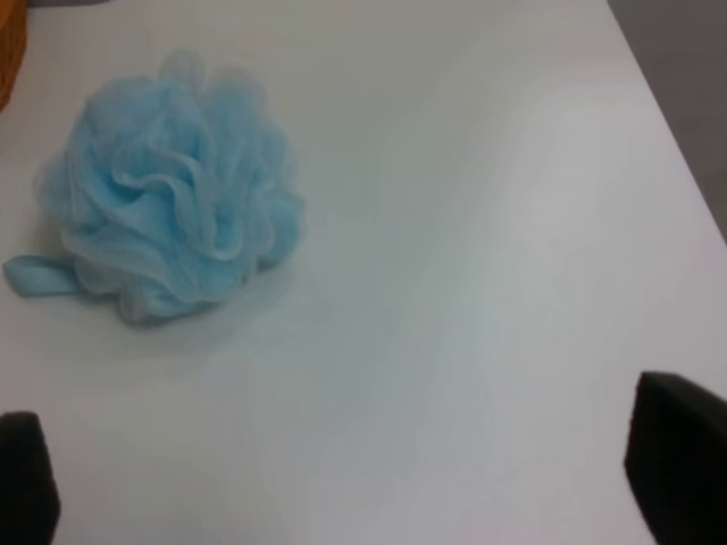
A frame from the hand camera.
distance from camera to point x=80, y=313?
29.4 cm.
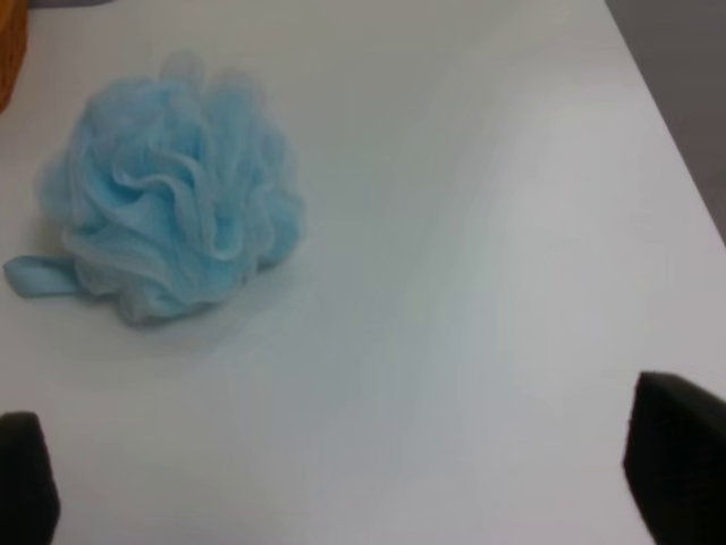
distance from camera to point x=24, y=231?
35.9 cm.
